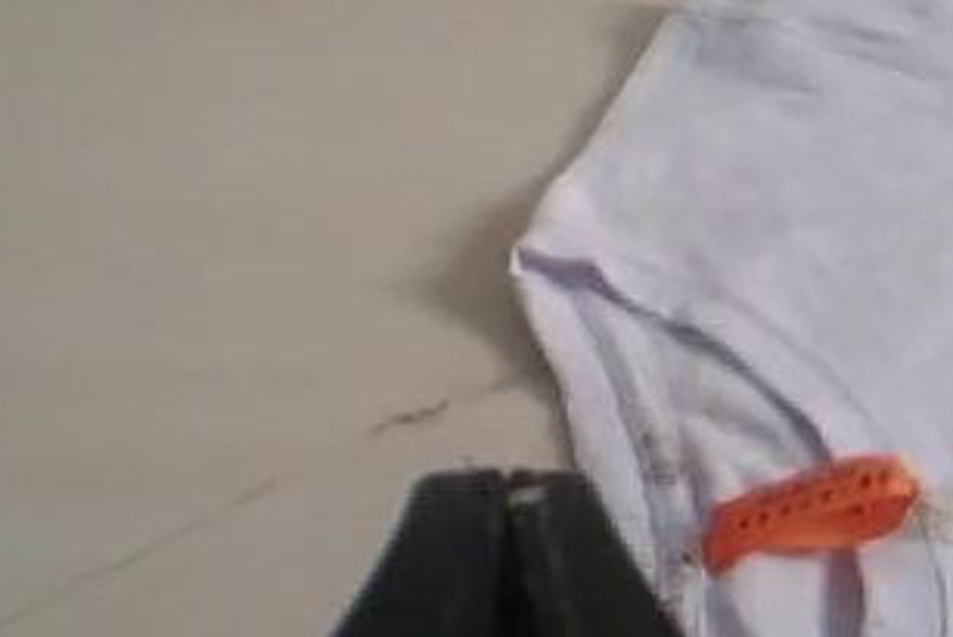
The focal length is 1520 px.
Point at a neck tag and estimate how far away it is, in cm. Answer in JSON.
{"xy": [811, 508], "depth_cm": 34.0}
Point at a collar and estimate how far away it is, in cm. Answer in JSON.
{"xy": [746, 346], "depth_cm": 40.6}
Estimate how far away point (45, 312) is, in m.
0.409
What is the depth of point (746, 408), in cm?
38.4
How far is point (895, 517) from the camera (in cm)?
34.5
